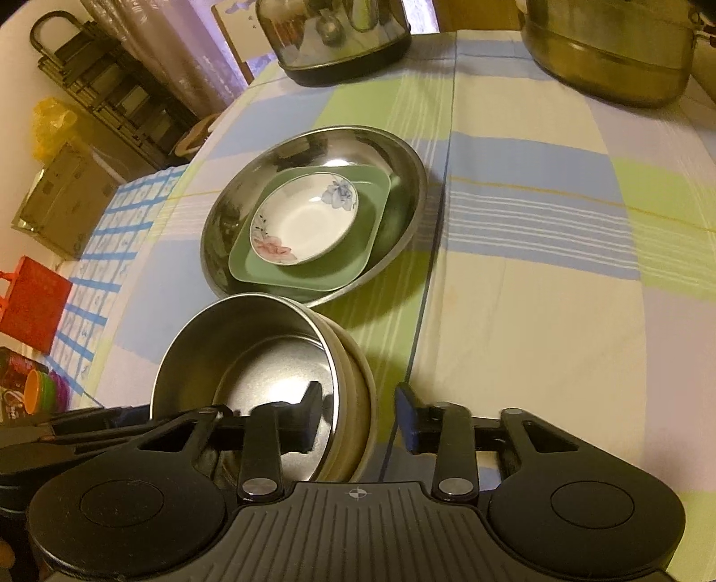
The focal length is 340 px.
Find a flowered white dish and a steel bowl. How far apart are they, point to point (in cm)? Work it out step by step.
Flowered white dish: pixel (309, 213), depth ≈ 30.4 cm
Steel bowl: pixel (347, 144), depth ≈ 30.3 cm
Difference across the image ≈ 8.1 cm
Depth difference = 30.4 − 30.3 = 0.1 cm
Straight-line distance = √(difference across the image² + depth difference²) = √(8.1² + 0.1²) = 8.1 cm
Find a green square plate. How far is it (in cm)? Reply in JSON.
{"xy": [331, 271], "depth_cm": 26.8}
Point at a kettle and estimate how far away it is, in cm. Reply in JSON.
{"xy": [321, 41], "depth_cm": 36.1}
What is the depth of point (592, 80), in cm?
24.7
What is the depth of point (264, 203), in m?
0.303
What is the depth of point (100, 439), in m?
0.102
